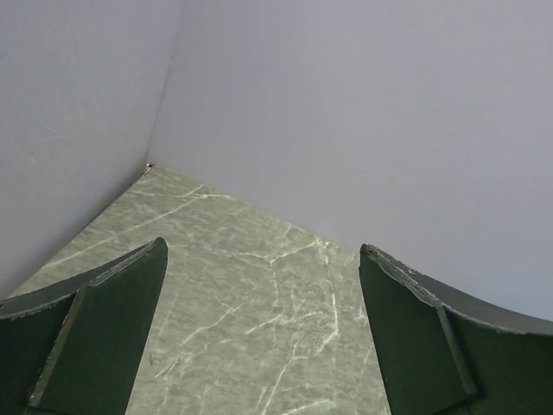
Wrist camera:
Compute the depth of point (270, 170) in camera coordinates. 75.8cm
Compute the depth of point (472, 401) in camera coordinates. 6.8cm
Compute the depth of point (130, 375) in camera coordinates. 11.4cm
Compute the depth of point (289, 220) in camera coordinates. 81.7cm
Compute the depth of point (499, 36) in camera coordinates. 56.3cm
